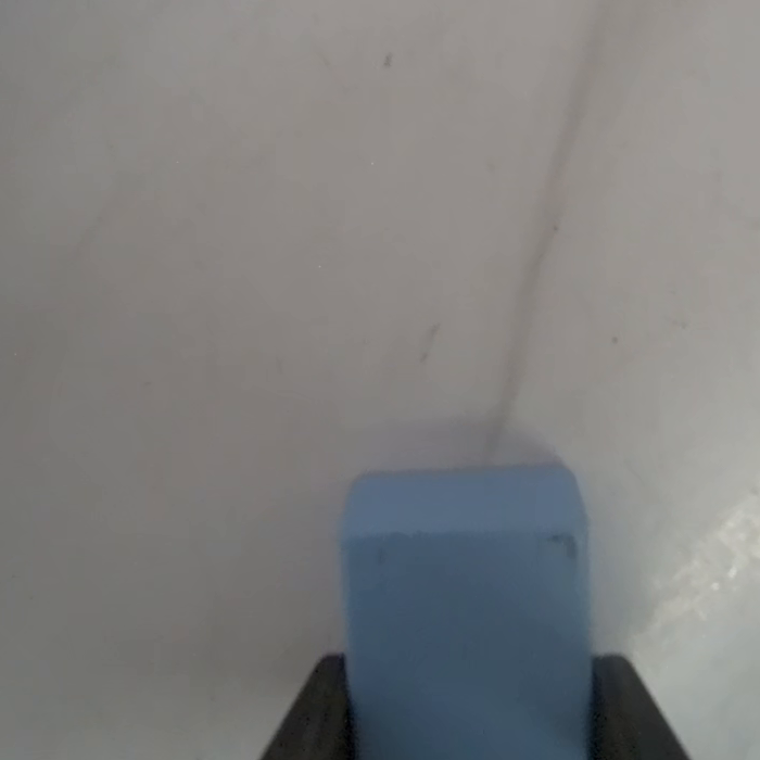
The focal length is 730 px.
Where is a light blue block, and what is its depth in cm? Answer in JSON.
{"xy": [466, 545], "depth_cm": 8.0}
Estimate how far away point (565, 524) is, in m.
0.081
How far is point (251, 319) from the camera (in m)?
0.090
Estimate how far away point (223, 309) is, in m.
0.090
